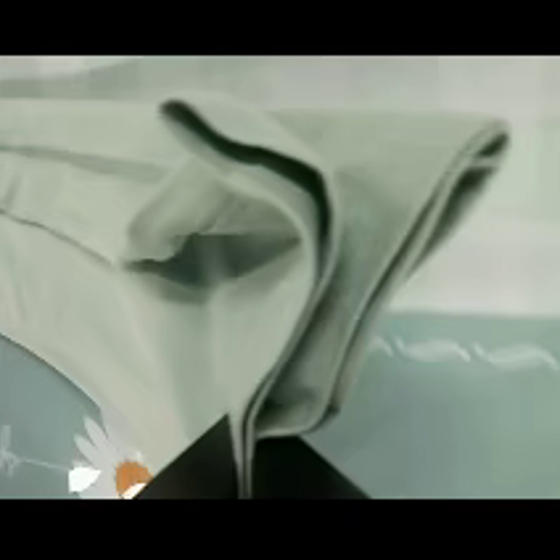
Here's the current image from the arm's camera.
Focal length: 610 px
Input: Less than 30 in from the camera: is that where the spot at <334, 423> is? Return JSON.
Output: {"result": true}
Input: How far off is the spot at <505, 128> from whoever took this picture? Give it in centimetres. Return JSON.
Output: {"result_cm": 25}
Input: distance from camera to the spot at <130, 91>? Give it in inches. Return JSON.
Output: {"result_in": 13}
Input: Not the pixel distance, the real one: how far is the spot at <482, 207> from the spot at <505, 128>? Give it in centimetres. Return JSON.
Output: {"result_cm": 3}
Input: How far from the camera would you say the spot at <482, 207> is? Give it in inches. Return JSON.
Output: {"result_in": 10}
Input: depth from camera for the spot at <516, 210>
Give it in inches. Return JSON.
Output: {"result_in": 10}
